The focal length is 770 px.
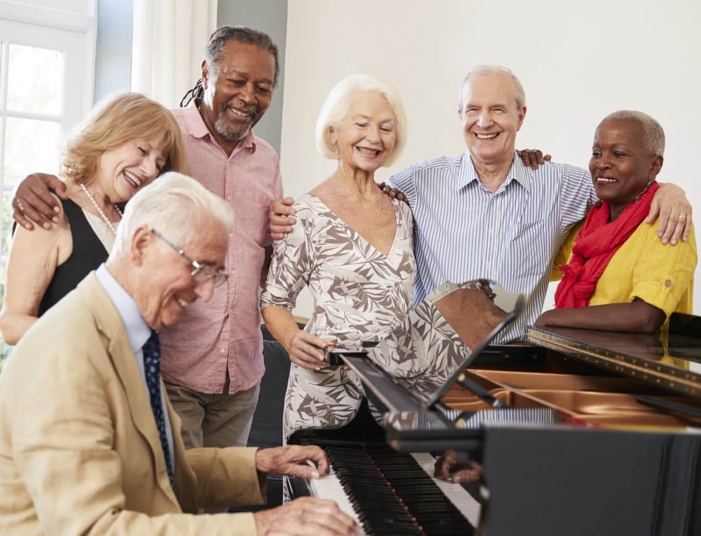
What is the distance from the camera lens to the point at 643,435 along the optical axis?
1.27 m

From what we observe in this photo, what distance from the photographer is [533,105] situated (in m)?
3.80

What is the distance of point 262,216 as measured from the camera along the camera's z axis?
2648 millimetres

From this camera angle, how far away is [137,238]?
4.93 feet

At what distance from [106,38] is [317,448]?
386cm

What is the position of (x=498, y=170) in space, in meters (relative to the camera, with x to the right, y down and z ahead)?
(0.50, -0.33, 2.61)

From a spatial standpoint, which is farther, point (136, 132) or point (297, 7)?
point (297, 7)

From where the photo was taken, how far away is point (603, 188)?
234 cm

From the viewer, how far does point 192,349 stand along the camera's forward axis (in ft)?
8.09

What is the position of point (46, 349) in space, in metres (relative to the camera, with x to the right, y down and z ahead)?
(-0.55, 0.15, 1.39)

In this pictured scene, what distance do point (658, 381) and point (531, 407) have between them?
0.26 metres

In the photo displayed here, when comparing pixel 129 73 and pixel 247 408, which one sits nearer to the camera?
pixel 247 408

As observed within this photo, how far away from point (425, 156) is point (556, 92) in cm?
101

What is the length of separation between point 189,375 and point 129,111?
2.79ft

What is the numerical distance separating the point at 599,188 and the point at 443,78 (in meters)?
2.20

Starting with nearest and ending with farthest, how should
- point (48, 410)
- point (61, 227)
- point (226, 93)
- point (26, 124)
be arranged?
point (48, 410), point (61, 227), point (226, 93), point (26, 124)

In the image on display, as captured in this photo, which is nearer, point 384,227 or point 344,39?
point 384,227

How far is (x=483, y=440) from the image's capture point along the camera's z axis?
1.21 metres

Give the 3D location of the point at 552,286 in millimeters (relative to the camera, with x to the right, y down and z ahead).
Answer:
(984, 92, 3766)

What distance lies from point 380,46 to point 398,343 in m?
3.26

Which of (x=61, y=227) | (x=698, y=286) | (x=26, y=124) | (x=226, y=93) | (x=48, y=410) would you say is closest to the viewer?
(x=48, y=410)

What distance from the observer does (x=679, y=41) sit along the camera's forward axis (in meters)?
3.15

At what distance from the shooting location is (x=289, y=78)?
5.45m
